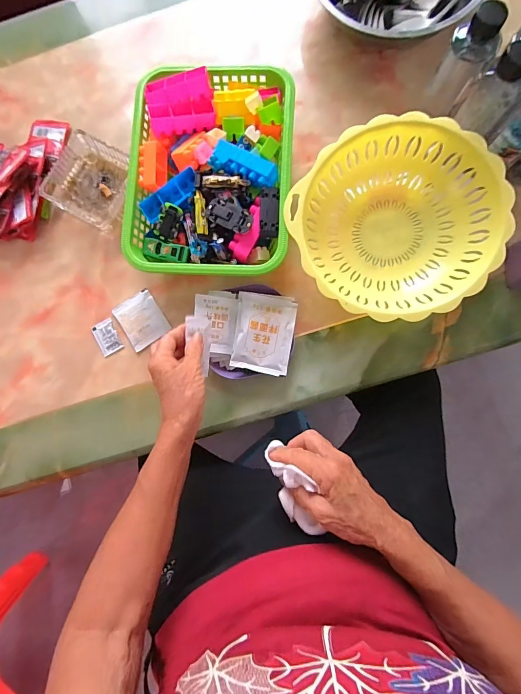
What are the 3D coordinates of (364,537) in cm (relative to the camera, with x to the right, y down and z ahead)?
(9.3, 17.1, 32.7)

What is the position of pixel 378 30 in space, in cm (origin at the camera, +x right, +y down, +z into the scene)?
(17.0, -46.2, 51.6)

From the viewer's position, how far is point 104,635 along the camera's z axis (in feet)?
0.919

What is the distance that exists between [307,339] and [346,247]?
0.142 meters

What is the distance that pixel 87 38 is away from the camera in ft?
1.913

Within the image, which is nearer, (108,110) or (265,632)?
(265,632)

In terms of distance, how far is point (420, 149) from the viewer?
0.465 m

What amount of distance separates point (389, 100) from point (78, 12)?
1.815 ft

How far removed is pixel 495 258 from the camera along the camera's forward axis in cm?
42.6

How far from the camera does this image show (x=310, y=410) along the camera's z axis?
1.019 m

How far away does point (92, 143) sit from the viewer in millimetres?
552

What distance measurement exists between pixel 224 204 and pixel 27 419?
0.434 meters

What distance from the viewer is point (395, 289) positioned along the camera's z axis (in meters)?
0.489

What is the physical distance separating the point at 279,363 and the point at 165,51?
0.550 metres

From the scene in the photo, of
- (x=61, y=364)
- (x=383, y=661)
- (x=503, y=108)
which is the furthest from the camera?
(x=61, y=364)

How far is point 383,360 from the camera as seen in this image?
519mm

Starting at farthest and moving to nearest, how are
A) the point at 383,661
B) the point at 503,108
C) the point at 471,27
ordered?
the point at 503,108 → the point at 471,27 → the point at 383,661

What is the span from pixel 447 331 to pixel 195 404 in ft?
1.227

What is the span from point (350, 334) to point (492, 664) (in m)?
0.358

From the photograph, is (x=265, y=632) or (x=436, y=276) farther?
(x=436, y=276)

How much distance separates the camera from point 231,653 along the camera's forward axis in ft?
0.860

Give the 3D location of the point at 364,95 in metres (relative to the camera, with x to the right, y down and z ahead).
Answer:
(0.162, -0.396, 0.558)

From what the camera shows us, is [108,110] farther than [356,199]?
Yes
